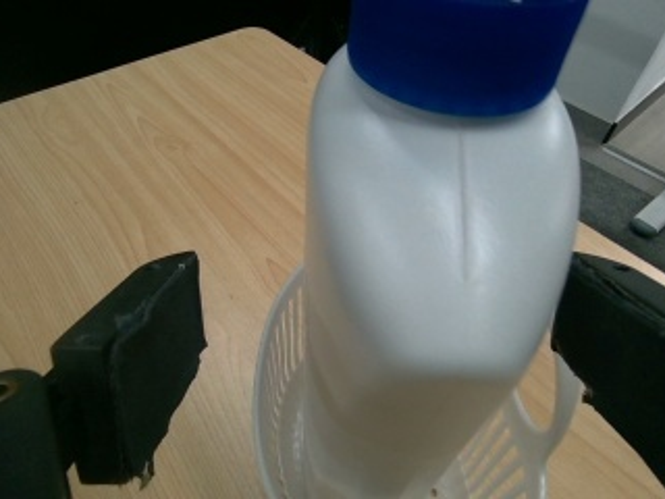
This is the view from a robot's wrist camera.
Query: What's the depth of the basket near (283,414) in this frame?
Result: 18.6 cm
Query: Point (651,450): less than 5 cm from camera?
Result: no
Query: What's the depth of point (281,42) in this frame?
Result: 53.1 cm
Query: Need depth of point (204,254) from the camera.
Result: 32.0 cm
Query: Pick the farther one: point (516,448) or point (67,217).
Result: point (67,217)
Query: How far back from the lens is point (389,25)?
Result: 6.6 cm
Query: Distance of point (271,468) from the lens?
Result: 14.7 cm
